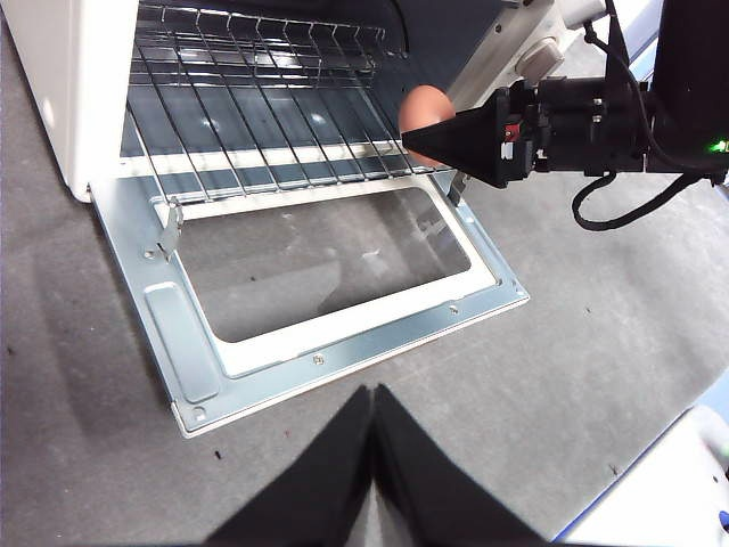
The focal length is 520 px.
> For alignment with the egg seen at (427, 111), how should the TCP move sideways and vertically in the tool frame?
The end effector points straight at the egg seen at (427, 111) after shifting 0.040 m right and 0.050 m up.
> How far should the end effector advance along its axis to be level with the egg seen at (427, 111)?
The forward distance from the fingertips along the gripper's axis to the egg seen at (427, 111) is 0.301 m.
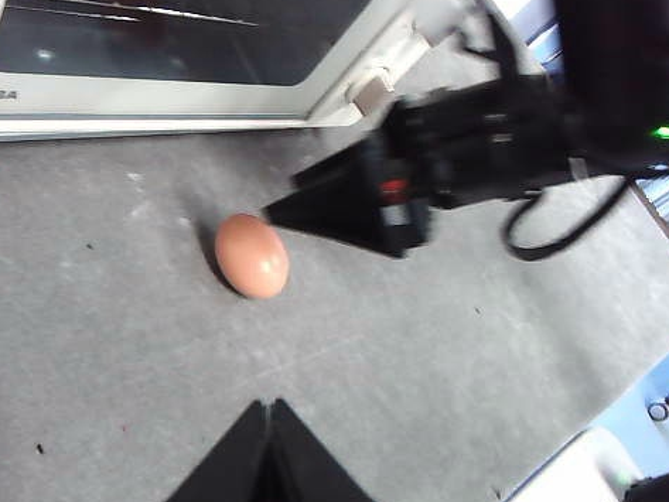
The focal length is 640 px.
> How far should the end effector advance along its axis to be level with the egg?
The forward distance from the fingertips along the gripper's axis to the egg is 0.275 m.
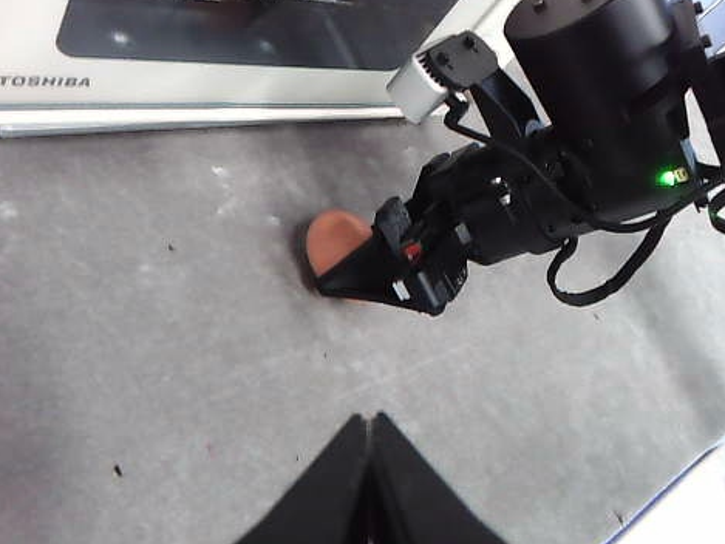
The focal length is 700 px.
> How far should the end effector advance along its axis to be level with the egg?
The forward distance from the fingertips along the gripper's axis to the egg is 0.281 m.
